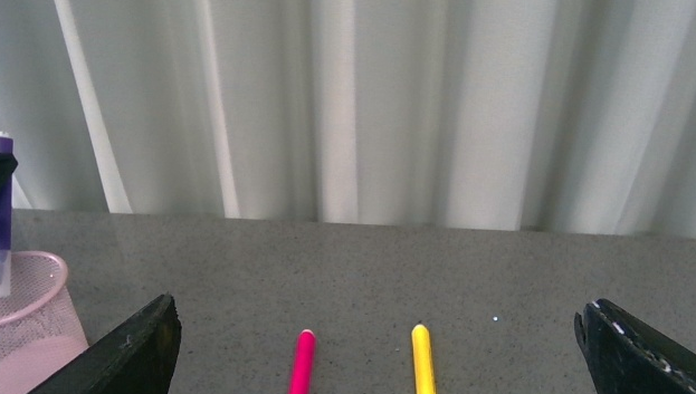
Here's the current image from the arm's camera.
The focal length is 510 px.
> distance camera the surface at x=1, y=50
~58.3 cm
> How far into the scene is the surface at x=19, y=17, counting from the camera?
~58.0 cm
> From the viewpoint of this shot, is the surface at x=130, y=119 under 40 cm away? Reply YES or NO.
NO
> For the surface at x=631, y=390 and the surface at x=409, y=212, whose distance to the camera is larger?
The surface at x=409, y=212
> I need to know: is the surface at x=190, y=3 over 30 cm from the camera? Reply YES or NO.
YES
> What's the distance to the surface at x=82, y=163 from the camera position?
~69.8 cm
